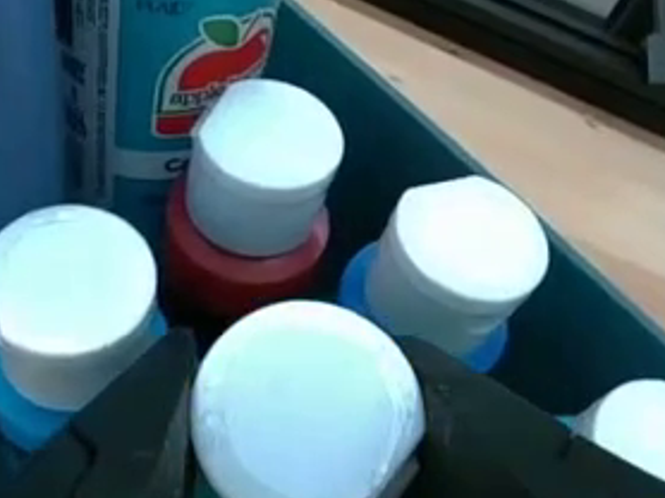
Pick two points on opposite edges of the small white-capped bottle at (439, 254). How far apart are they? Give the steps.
True size ≈ 2.5 cm
Edge pixels: (389, 227), (522, 301)
Apparent size = √((522 - 389)² + (301 - 227)²) = 152 px
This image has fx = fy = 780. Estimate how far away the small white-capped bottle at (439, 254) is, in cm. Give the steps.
Distance = focal length · true size / apparent size = 780 · 2.5 / 152 = 12.8 cm
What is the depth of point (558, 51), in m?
0.30
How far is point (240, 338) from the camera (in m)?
0.09
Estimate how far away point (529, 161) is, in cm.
28.7
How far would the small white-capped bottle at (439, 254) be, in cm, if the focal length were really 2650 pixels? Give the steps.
Distance = focal length · true size / apparent size = 2650 · 2.5 / 152 = 43.6 cm
